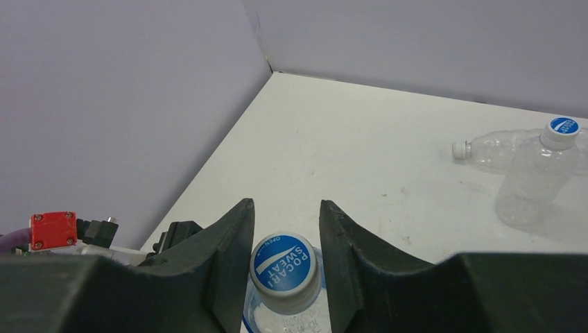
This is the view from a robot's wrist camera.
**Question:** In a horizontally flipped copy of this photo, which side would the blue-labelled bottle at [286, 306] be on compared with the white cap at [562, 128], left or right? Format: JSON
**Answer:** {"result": "right"}

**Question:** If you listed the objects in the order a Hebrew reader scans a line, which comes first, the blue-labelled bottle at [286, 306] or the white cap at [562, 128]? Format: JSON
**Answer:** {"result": "the white cap"}

